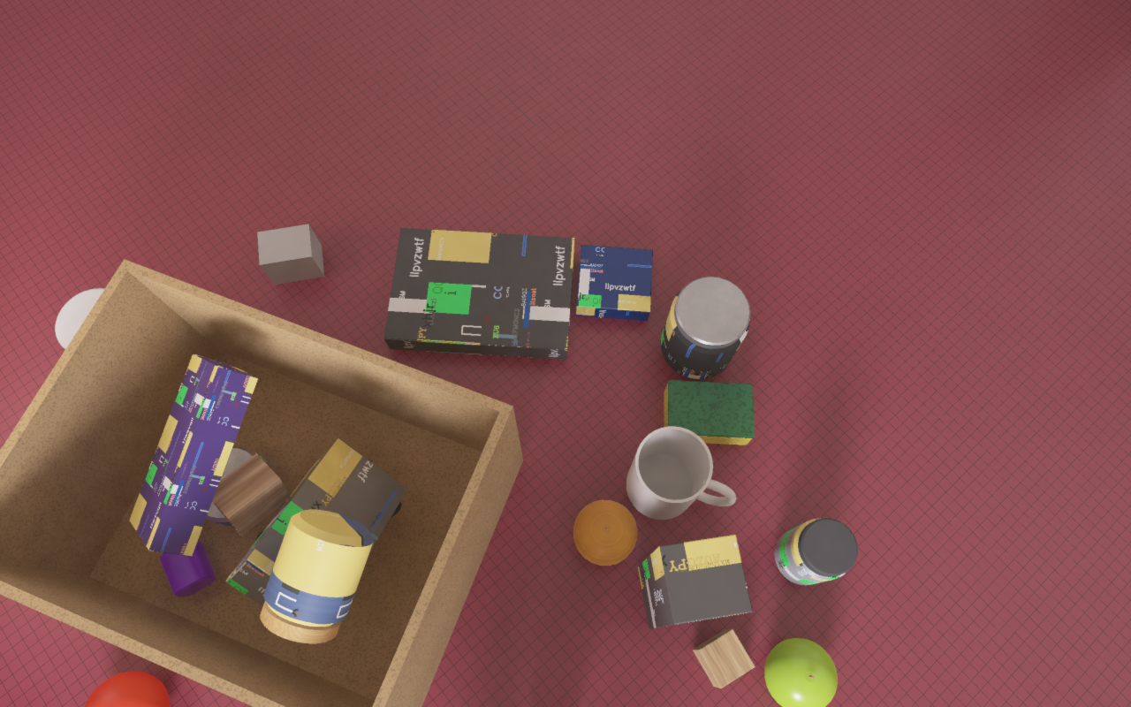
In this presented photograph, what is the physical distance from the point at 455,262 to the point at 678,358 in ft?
0.959

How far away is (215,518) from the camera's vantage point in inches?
33.41

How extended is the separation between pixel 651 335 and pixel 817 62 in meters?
0.482

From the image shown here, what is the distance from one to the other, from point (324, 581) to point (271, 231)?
47.5 centimetres

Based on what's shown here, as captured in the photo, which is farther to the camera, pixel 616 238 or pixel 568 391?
pixel 616 238

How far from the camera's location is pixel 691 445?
0.837 metres

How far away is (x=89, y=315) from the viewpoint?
731 millimetres

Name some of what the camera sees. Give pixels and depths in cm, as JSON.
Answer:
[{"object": "sponge", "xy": [711, 410], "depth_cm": 89.3}]

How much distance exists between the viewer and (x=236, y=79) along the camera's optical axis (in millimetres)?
1092

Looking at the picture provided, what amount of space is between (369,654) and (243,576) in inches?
7.21

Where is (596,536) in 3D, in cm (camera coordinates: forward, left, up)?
(82.1, -3.3, -19.0)

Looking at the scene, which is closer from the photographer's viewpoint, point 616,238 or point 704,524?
point 704,524

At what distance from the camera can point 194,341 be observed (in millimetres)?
895

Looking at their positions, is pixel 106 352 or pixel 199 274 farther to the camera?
pixel 199 274

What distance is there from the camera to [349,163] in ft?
3.435

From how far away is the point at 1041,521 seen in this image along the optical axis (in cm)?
89.2

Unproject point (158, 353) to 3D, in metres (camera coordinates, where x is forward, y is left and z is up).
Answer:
(0.838, 0.432, 0.000)

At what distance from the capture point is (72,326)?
2.667 ft
